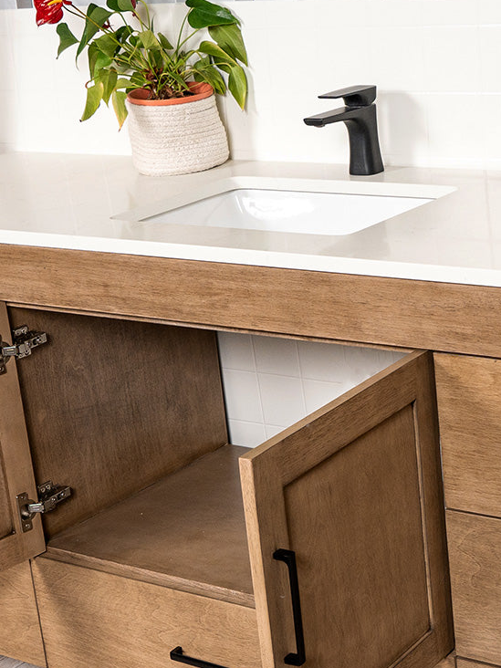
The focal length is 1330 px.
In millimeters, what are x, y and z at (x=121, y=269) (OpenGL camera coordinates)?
(-200, 100, -2084)

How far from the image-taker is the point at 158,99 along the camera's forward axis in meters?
2.50

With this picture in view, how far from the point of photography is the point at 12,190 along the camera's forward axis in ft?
8.38

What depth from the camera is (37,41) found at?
9.30ft

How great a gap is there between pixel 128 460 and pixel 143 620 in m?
0.41

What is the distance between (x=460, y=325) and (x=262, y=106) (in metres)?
0.94

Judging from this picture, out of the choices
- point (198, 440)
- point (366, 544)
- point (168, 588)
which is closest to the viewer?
point (366, 544)

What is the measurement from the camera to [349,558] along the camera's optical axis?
1669mm

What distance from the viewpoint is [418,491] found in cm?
181

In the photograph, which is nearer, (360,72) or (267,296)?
(267,296)

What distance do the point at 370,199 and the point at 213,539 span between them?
648 mm

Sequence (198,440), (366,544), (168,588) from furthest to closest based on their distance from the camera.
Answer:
(198,440), (168,588), (366,544)

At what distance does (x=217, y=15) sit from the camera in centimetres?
247

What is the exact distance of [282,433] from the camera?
4.98ft

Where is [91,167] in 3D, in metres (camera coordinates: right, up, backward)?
(-0.32, 0.33, -2.71)

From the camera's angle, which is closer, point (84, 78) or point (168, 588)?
point (168, 588)

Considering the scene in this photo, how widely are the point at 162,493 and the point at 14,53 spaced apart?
1019 mm

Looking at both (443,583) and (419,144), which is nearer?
(443,583)

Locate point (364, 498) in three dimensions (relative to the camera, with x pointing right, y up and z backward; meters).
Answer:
(0.15, -0.21, -1.69)

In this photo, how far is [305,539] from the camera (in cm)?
159

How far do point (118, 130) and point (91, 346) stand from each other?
0.54 meters

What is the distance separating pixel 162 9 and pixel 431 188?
76 centimetres

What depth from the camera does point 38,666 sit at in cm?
255
